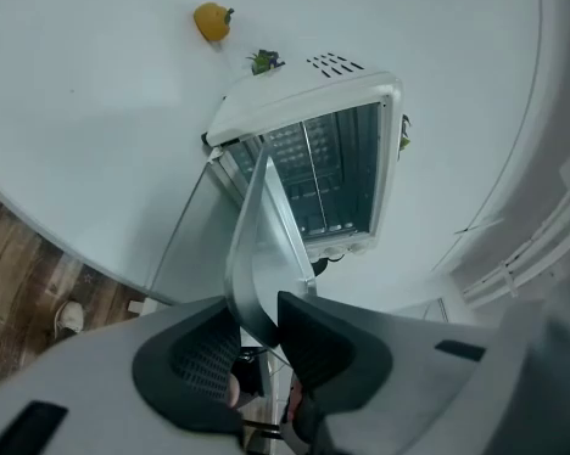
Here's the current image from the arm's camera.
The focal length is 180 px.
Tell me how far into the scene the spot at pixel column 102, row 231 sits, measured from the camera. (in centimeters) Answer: 9.1
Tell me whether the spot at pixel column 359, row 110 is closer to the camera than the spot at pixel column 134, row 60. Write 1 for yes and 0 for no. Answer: 0
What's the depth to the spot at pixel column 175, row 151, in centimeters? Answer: 17.4
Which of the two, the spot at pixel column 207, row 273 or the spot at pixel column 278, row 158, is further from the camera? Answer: spot at pixel column 278, row 158
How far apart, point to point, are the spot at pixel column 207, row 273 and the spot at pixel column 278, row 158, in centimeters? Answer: 42.6
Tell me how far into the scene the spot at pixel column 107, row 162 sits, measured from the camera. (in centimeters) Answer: 9.6
